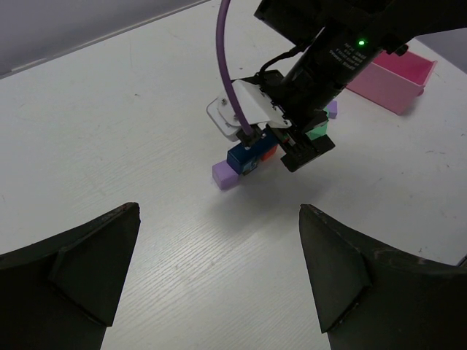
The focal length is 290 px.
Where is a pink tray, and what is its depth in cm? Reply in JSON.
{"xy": [395, 79], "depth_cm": 48.3}
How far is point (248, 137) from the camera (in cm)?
27.7
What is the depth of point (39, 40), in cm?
55.8
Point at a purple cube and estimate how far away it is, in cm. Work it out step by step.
Position in the image: (226, 178)
Edges: (218, 163), (232, 187)
Size in pixels = sqrt((232 - 218)^2 + (187 - 163)^2) = 28 px
True size ≈ 4.4 cm
Depth = focal length * true size / size in pixels = 290 * 4.4 / 28 = 45.6 cm
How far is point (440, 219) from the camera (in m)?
0.43
